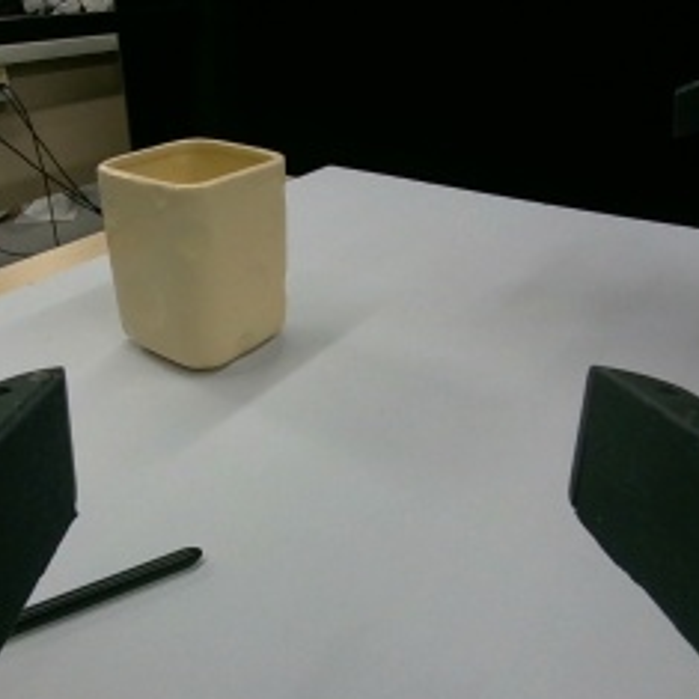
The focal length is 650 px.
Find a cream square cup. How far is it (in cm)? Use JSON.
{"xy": [191, 191], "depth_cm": 30.8}
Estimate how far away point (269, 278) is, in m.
0.37
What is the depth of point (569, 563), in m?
0.25
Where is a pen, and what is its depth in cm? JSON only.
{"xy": [171, 563], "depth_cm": 24.2}
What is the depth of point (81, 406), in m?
0.34
